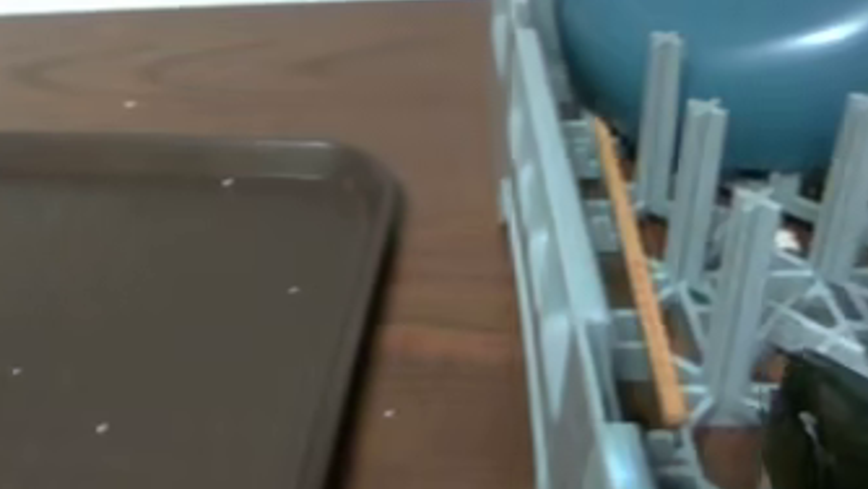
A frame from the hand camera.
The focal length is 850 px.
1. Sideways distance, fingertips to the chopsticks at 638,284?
11.0 centimeters right or so.
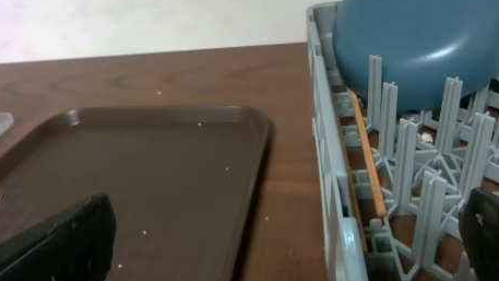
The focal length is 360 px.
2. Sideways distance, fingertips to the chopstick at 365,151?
7.6 centimeters right or so.
